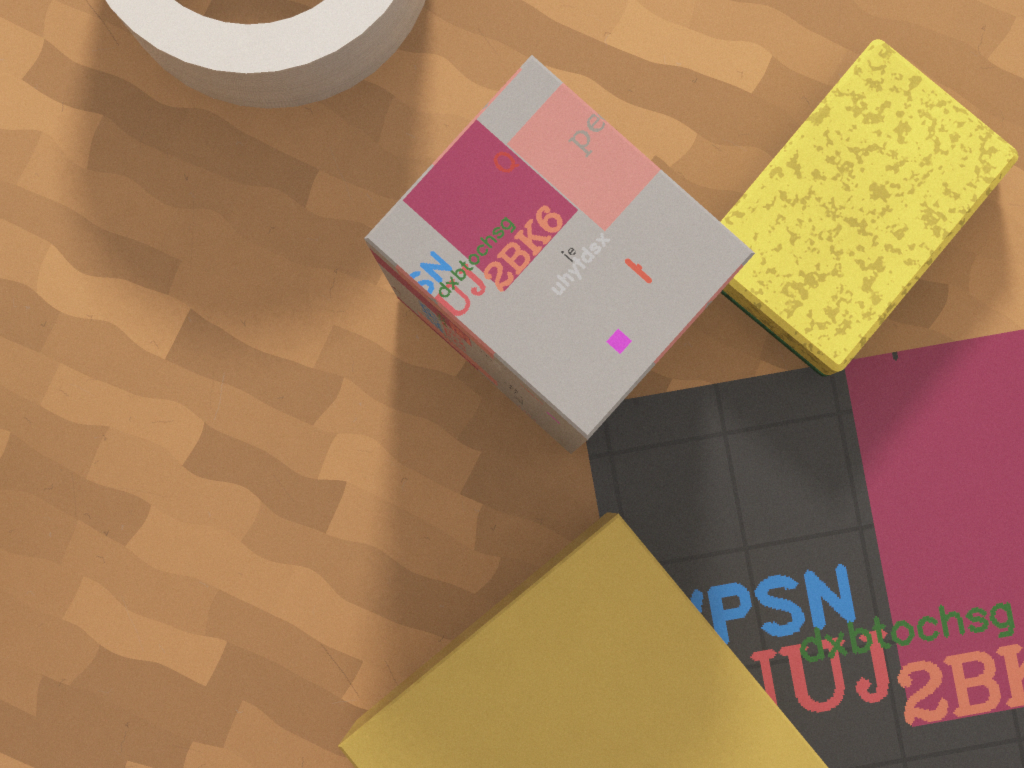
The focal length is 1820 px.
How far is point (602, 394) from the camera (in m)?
0.444
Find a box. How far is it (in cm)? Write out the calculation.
Pixel: (553, 254)
Opposite edges: (441, 154), (663, 354)
Apparent size = √((663 - 441)² + (354 - 154)²) = 299 px
Real size ≈ 7.4 cm
Distance = focal length × real size / apparent size = 1820 × 7.4 / 299 = 45.0 cm
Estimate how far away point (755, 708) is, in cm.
50.7
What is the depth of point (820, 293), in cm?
55.2
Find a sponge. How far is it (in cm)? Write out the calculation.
Pixel: (859, 207)
Opposite edges: (758, 324), (948, 95)
Apparent size = √((948 - 758)² + (324 - 95)²) = 298 px
Real size ≈ 9.1 cm
Distance = focal length × real size / apparent size = 1820 × 9.1 / 298 = 55.6 cm
